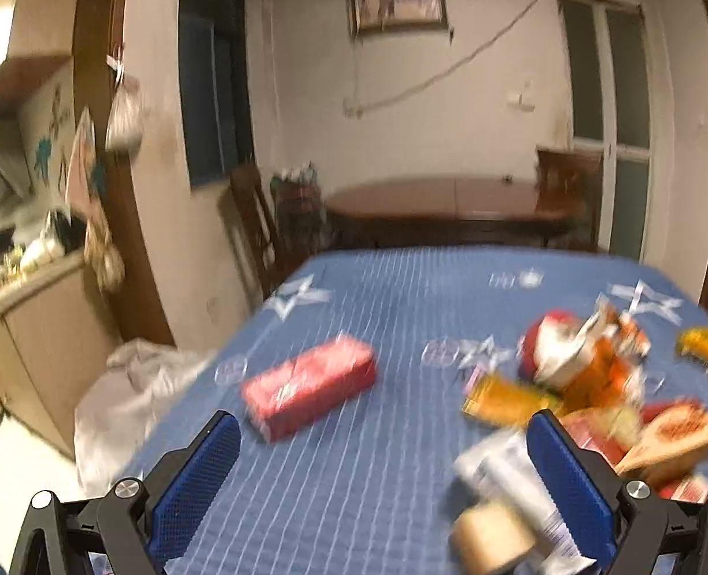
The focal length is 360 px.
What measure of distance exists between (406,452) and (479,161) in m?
2.058

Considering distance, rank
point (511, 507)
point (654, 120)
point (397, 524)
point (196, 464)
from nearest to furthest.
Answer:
1. point (196, 464)
2. point (511, 507)
3. point (397, 524)
4. point (654, 120)

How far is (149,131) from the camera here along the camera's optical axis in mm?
1152

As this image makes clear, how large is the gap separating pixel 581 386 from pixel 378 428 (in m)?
0.189

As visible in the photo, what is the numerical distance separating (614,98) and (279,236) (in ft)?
7.770

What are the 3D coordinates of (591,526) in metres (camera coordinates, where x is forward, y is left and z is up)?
(0.053, -0.053, -0.054)

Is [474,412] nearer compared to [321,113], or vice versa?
[474,412]

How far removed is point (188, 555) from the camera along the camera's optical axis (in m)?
0.194

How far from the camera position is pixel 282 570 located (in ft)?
0.608

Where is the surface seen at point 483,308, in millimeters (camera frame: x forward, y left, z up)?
(495, -189, -30)

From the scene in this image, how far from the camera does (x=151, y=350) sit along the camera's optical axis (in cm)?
130.9

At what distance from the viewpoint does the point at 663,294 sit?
0.464m

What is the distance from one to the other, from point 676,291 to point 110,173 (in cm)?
167.4

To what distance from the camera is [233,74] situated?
1.876m

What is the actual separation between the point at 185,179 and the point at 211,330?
724 millimetres

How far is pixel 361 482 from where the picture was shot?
258 millimetres

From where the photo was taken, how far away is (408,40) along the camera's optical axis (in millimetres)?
1786

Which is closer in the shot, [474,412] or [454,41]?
[474,412]

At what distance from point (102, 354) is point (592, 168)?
2.600 m

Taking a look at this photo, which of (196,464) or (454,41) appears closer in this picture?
(196,464)

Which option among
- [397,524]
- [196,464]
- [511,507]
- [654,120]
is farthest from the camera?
[654,120]

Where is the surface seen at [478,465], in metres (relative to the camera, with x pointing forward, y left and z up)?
(0.225, -0.089, -0.129)

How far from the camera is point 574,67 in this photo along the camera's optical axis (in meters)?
1.587
